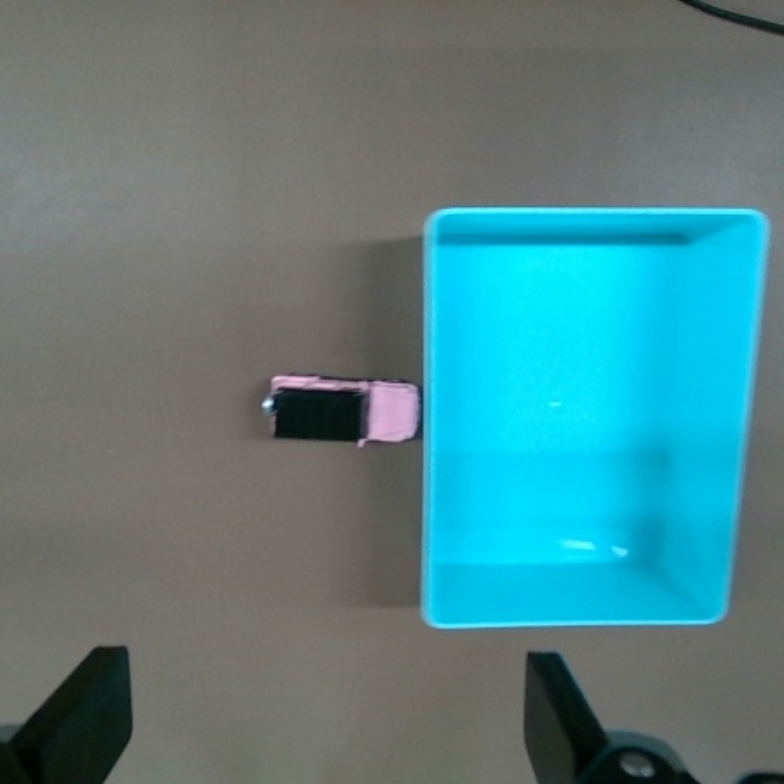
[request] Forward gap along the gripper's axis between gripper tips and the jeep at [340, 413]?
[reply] Around 41.1 centimeters to go.
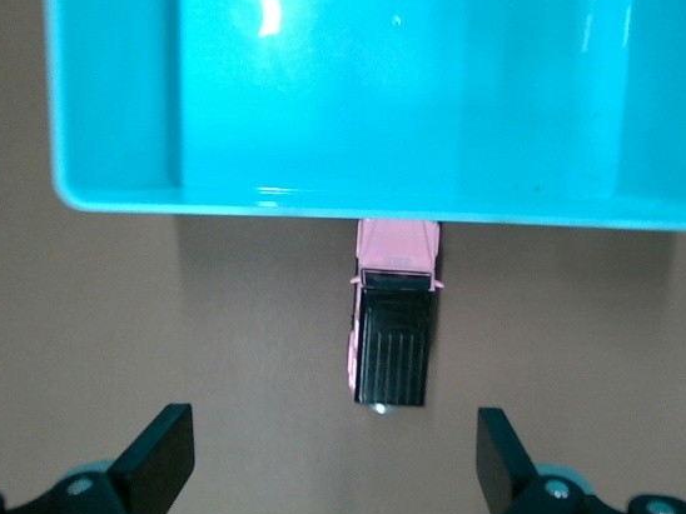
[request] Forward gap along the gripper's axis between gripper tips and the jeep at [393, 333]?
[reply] Around 14.6 centimeters to go.
